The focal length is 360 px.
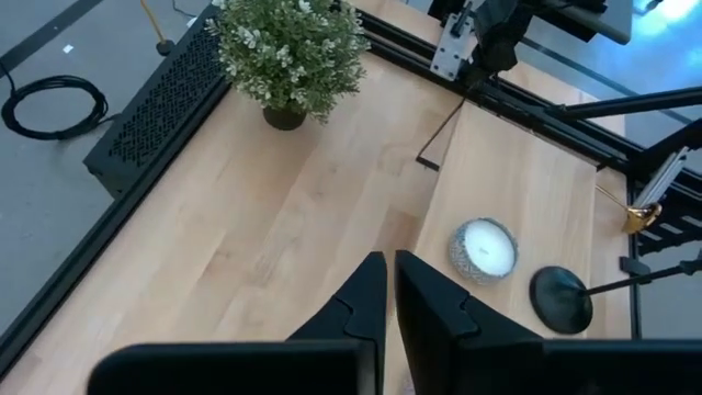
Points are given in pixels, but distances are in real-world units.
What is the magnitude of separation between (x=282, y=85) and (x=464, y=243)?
263 millimetres

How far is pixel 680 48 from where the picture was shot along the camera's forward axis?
104.58 inches

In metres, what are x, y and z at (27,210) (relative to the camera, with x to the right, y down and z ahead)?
(-1.092, 0.030, 1.176)

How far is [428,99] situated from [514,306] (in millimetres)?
422

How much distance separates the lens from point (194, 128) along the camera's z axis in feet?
1.657

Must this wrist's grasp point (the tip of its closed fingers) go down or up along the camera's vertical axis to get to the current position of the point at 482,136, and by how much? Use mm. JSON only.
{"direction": "up", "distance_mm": 97}

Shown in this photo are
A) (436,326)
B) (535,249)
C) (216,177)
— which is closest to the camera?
(436,326)

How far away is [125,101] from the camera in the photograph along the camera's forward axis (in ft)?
4.687

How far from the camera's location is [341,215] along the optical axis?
0.509 metres

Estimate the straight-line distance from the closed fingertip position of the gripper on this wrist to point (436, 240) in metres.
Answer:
0.257

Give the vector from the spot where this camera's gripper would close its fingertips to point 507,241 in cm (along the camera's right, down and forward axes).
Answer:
(13.8, 2.0, 23.1)

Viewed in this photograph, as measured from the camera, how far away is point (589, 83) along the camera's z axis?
2.177 meters

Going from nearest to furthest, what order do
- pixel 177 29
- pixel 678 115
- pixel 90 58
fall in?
1. pixel 90 58
2. pixel 177 29
3. pixel 678 115

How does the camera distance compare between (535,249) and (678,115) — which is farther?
(678,115)

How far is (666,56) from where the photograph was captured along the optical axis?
2.561 m

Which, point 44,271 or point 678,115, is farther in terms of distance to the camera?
point 678,115

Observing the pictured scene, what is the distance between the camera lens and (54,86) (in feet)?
3.623

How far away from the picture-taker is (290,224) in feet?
1.590

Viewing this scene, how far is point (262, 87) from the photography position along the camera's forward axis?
1.308 feet

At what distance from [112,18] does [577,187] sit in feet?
6.477

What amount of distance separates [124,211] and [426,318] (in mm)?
460

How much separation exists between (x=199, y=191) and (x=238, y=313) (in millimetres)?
170

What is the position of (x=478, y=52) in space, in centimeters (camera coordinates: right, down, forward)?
(22.1, -26.4, 62.4)

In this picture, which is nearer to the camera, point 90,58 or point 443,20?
point 443,20

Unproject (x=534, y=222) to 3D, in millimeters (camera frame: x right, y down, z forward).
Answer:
(203, 24, 396)

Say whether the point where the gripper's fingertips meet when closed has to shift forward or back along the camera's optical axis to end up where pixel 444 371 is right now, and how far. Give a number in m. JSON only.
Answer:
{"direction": "back", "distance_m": 0.046}

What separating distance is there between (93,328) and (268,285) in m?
0.188
